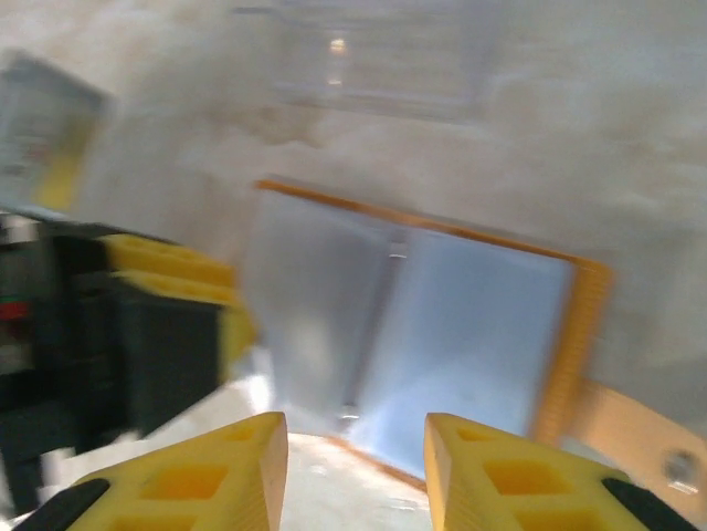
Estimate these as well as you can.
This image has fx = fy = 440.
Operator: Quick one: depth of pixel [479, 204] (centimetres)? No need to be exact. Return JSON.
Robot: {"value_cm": 18}
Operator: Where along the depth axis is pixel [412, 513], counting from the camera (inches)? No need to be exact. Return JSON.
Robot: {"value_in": 7}
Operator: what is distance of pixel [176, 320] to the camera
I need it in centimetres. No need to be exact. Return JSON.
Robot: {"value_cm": 15}
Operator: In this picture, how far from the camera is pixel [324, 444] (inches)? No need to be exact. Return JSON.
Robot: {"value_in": 8}
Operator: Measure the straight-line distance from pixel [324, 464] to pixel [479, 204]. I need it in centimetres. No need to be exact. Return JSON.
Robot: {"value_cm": 13}
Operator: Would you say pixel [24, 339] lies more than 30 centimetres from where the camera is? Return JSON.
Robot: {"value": false}
